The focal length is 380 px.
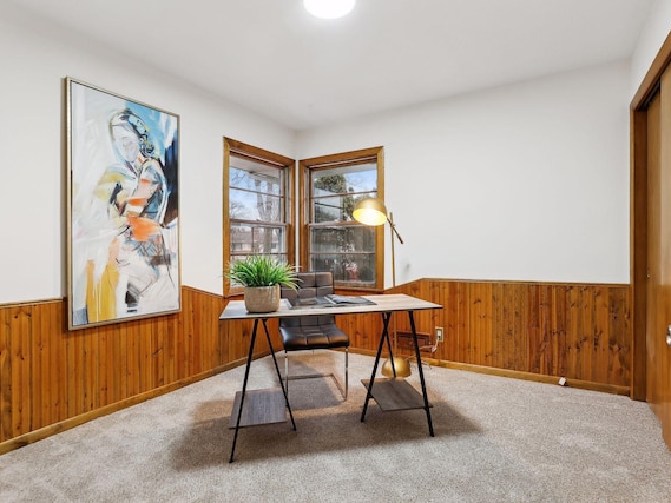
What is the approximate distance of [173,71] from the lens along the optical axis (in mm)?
3017

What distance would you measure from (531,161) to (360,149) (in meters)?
1.69

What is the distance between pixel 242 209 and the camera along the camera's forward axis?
391cm

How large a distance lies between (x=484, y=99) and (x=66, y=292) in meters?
3.62

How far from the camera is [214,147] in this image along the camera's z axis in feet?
11.3

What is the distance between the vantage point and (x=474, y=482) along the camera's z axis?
5.95 ft

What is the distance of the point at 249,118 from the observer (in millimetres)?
3851

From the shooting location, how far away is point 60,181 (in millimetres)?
2362

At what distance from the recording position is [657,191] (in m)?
2.45

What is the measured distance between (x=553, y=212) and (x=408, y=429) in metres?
2.12

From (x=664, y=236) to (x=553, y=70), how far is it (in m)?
1.63

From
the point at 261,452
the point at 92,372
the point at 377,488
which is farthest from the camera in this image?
the point at 92,372

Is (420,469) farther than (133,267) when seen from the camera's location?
No

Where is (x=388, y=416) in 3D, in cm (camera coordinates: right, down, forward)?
(36, 111, 255)

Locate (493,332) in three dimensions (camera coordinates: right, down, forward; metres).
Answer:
(1.42, 0.73, 3.39)

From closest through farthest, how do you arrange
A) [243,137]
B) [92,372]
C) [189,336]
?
[92,372]
[189,336]
[243,137]

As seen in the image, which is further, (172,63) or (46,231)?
(172,63)

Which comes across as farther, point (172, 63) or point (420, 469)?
point (172, 63)

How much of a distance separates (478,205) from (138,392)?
320cm

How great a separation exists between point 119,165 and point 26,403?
1.58m

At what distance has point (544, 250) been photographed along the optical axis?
3.18m

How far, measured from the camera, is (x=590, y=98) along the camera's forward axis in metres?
2.99

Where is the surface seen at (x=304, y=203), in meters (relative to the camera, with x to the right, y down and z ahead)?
(-0.37, -0.58, 4.49)
